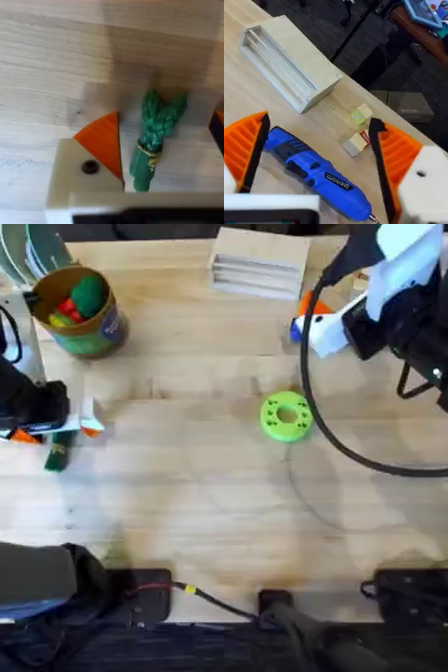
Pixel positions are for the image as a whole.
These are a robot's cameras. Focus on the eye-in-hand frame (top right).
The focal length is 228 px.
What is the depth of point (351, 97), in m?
0.53
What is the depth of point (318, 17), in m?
2.31
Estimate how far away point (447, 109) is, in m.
2.51
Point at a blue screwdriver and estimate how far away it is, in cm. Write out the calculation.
Location: (315, 177)
Opposite edges: (313, 191), (333, 165)
Size in the image = sqrt((333 - 313)^2 + (191 - 165)^2) = 33 px
True size: about 4.9 cm
Depth = focal length * true size / size in the image = 228 * 4.9 / 33 = 33.9 cm
